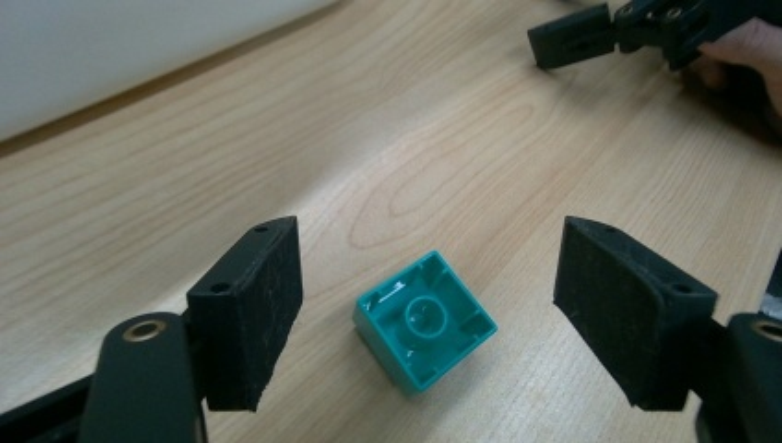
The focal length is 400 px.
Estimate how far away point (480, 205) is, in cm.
17.1
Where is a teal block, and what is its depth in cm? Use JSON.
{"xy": [421, 320], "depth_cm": 12.5}
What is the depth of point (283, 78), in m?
0.18
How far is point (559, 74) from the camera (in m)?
0.23
